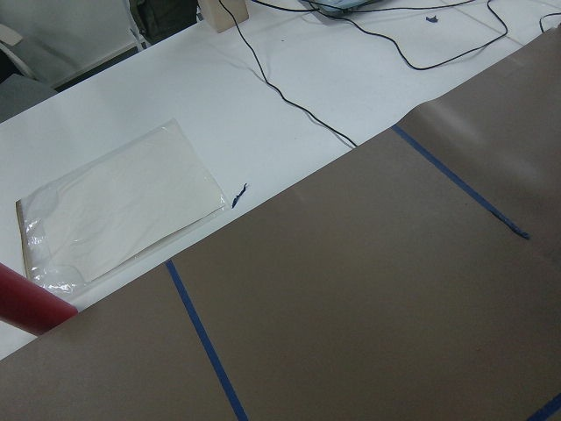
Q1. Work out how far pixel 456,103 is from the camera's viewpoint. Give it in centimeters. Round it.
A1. I'd estimate 65 cm.

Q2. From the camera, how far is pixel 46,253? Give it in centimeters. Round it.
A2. I'd say 76 cm.

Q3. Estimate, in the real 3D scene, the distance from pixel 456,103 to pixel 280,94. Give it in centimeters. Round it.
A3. About 38 cm apart.

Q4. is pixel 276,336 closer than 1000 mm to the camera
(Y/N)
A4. Y

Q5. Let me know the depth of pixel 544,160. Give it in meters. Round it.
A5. Looks like 0.56 m.

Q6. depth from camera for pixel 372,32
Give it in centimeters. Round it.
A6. That's 95 cm.

